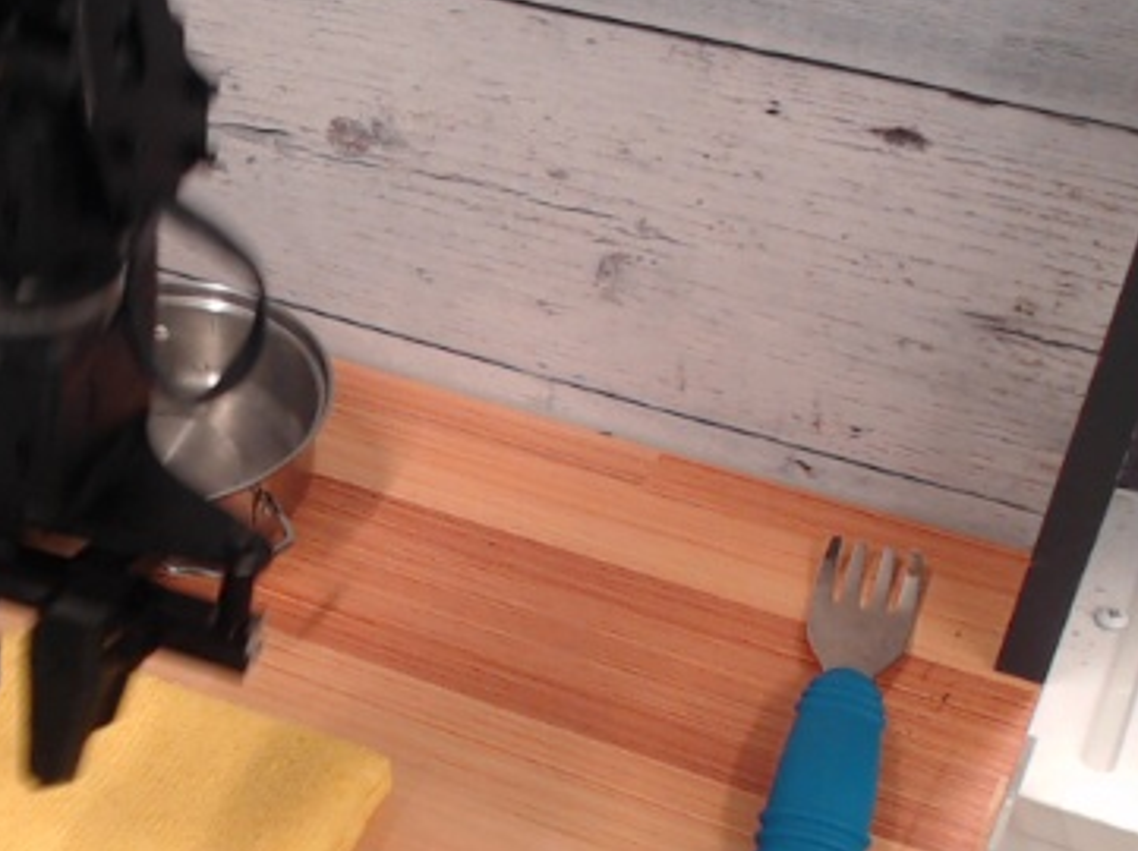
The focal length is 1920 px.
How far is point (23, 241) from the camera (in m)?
0.311
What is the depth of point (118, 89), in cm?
29.4
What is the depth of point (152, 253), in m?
0.355
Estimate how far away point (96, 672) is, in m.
0.365
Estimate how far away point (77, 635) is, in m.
0.360
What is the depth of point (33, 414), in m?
0.334
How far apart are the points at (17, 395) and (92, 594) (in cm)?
4.3
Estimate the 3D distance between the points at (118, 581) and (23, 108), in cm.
9.4
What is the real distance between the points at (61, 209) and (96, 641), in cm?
8.6
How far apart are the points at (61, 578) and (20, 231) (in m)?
0.077
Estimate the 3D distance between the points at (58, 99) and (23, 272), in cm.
2.9
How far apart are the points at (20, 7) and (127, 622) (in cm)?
11.2
